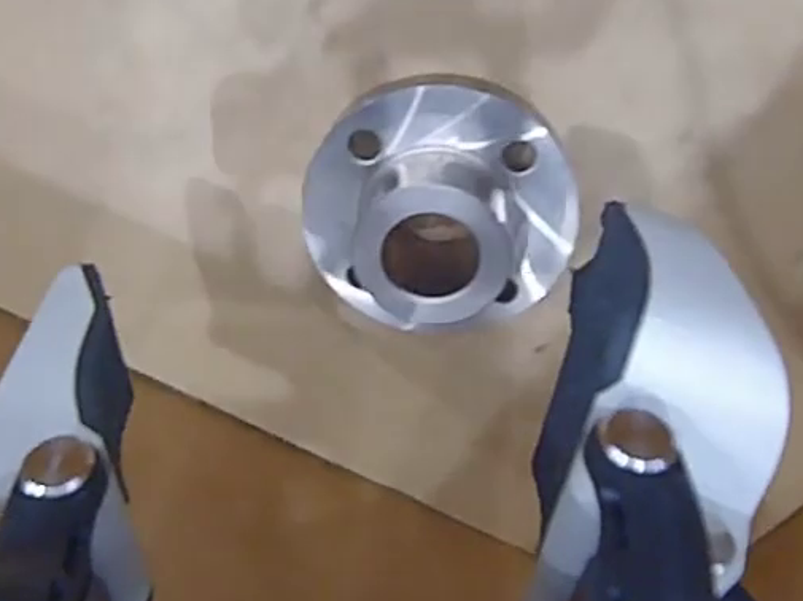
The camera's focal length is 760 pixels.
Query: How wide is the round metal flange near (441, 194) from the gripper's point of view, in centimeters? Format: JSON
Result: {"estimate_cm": 5.6}
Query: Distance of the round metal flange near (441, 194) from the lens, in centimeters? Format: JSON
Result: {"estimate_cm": 13.7}
